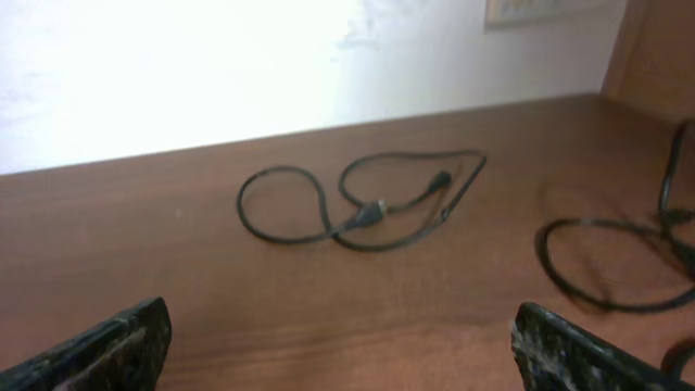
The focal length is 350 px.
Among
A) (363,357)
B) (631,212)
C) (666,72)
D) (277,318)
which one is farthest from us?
(666,72)

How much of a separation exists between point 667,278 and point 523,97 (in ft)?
1.434

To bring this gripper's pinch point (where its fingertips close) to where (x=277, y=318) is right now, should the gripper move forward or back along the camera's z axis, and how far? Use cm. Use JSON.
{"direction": "forward", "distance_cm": 19.4}

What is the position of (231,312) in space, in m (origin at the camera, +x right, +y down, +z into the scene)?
(-0.096, 0.100, 0.298)

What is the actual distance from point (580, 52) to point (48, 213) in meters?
0.864

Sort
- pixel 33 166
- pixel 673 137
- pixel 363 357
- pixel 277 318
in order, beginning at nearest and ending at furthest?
1. pixel 363 357
2. pixel 277 318
3. pixel 673 137
4. pixel 33 166

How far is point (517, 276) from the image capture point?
11.94 inches

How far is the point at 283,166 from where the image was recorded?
509 millimetres

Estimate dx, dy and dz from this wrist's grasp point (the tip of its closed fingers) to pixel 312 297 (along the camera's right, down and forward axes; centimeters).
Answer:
(-2.8, 5.4, 21.0)

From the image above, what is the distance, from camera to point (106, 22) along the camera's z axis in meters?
0.485

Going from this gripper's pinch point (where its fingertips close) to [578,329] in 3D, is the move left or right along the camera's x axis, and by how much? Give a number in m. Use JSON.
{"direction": "right", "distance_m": 0.051}

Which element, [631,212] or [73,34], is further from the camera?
[73,34]

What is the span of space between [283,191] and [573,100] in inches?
21.49

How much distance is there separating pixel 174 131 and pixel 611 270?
0.607 m

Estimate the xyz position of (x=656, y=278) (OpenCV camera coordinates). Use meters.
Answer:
(0.257, 0.070, 0.288)

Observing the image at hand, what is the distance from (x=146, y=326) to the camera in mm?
83

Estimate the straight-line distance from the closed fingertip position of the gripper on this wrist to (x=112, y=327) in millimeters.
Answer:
54

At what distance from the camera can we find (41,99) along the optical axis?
524mm

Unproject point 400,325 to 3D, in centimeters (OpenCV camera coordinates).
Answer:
(4.3, 10.2, 27.3)

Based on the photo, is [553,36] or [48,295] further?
[553,36]

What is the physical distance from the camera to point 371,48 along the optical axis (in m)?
0.557

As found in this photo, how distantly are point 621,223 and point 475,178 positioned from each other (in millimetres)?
154

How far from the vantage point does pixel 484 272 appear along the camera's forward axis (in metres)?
0.310

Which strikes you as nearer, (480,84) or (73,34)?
(73,34)

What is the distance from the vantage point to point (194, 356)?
26.5 centimetres

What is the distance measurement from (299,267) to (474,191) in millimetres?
224

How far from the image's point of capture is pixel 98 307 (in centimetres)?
31.5
